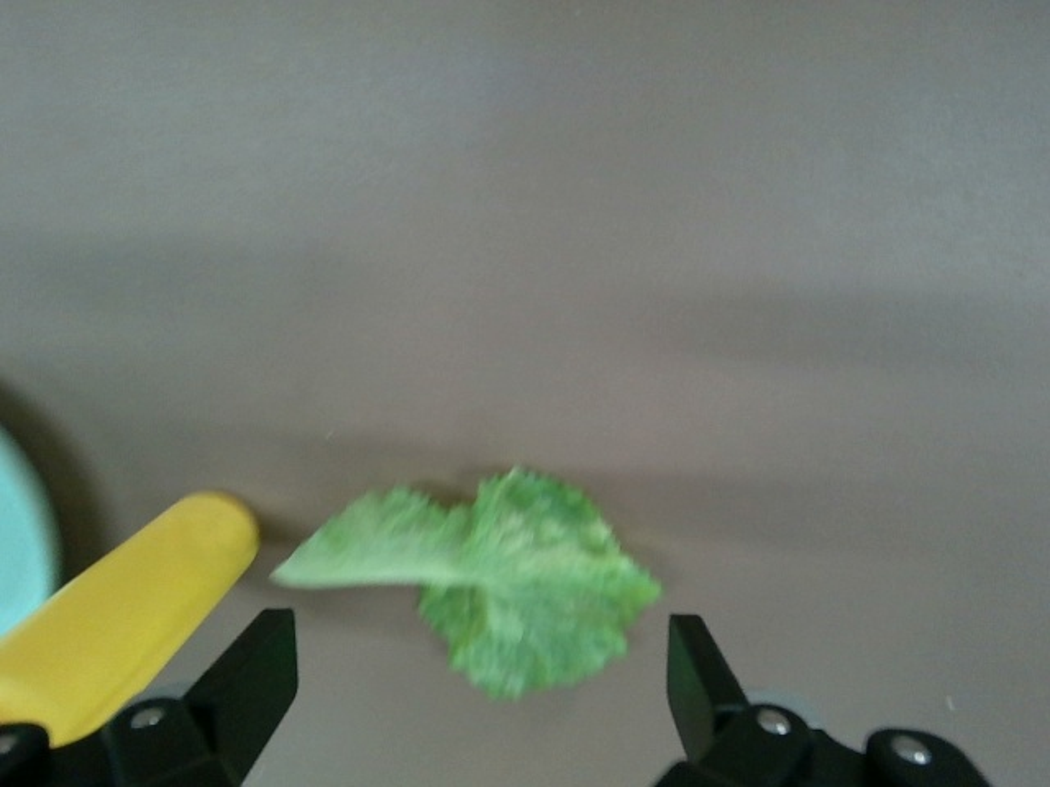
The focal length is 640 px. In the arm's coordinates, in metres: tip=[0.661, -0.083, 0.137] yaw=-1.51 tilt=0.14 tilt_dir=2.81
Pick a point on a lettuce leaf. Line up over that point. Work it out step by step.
Lettuce leaf: at (534, 594)
Going straight down, the gripper lands at: (519, 450)
Gap right in the picture ~ 0.007 m
Gap up in the picture ~ -0.067 m
Picture right, in the arm's axes = (cos(yaw), sin(yaw)) = (cos(-1.51), sin(-1.51)) = (0.061, -0.998)
Picture up, in the arm's axes = (-sin(yaw), cos(yaw)) = (0.998, 0.061)
Move = gap right * picture right + gap up * picture up = 0.007 * (0.061, -0.998) + (-0.067) * (0.998, 0.061) = (-0.066, -0.011) m
Goal = tip + move = (0.661, -0.083) + (-0.066, -0.011) = (0.595, -0.094) m
Length of the move = sqrt((-0.066)**2 + (-0.011)**2) = 0.067 m
Lined up to begin with (within 0.02 m)? 0.067 >= 0.02, so no
